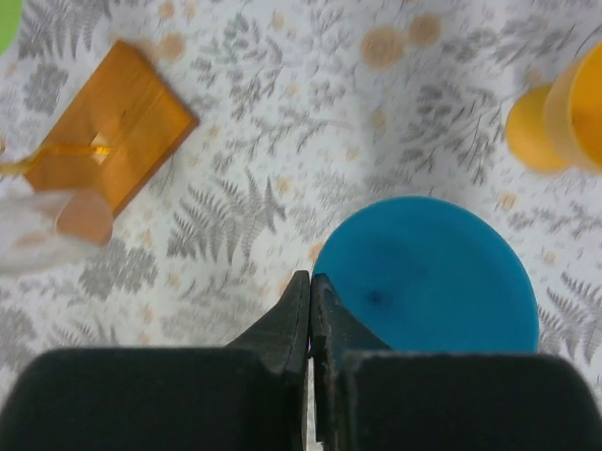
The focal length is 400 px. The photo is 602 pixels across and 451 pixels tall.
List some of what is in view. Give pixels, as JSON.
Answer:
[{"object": "blue glass", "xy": [428, 273]}]

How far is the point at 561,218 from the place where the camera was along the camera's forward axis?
0.353 m

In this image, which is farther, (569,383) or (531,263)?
(531,263)

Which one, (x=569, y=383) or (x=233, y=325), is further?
(x=233, y=325)

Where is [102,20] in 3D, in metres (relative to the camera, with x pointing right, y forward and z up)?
(-0.222, 0.452, 0.229)

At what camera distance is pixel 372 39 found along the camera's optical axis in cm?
37.6

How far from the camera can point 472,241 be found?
0.520ft

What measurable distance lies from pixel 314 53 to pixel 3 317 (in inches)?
21.70

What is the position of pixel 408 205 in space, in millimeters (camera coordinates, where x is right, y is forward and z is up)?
(44, 164, 8)

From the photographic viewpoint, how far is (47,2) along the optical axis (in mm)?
468

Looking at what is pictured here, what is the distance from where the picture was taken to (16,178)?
51.9 centimetres

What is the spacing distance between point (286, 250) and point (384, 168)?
135mm

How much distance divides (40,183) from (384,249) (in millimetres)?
475

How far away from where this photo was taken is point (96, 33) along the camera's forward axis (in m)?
0.456

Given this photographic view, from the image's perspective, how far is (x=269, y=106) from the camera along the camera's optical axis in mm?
413

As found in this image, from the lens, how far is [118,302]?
1.654ft

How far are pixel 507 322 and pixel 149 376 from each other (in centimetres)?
14.9

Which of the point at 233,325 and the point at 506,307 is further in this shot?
the point at 233,325
